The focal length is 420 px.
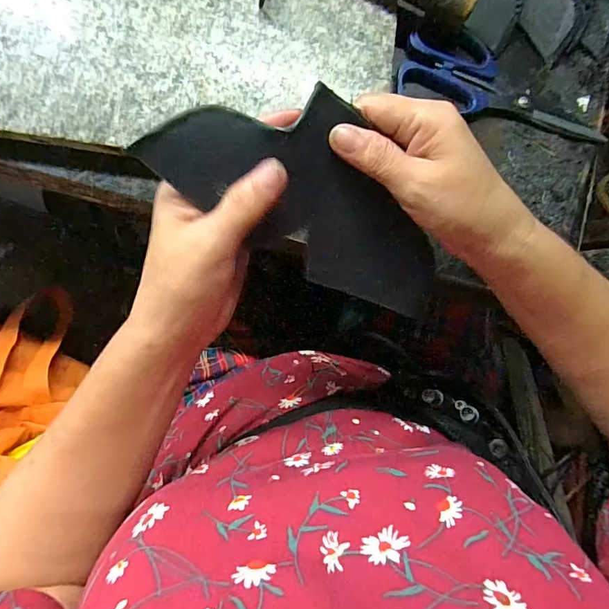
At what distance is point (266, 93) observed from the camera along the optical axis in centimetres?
30.9

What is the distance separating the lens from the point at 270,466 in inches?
10.64

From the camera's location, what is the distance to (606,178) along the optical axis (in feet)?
3.03

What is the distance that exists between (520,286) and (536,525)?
128mm

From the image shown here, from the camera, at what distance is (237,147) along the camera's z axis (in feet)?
0.71

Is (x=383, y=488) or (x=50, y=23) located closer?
(x=383, y=488)

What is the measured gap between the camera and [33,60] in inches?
11.41

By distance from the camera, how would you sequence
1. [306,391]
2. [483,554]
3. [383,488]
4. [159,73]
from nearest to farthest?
1. [483,554]
2. [383,488]
3. [159,73]
4. [306,391]

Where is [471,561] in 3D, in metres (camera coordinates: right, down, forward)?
(0.078, 0.120, 0.201)

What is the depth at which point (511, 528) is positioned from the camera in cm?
21.7

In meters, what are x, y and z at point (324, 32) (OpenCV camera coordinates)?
(0.016, -0.209, 0.316)

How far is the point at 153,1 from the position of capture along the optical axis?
301 mm

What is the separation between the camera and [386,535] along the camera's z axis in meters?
0.22

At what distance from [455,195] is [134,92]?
0.23 m

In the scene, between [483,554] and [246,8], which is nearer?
[483,554]

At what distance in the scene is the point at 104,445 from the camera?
0.850ft

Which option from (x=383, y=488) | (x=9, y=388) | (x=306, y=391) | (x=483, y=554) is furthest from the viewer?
(x=9, y=388)

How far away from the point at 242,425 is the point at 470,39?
0.38 meters

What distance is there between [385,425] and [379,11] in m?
0.33

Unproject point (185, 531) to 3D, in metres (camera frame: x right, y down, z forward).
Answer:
(-0.061, 0.115, 0.224)

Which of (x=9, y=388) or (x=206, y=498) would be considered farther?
(x=9, y=388)

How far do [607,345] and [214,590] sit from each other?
255 mm

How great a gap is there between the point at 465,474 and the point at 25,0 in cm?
42.4
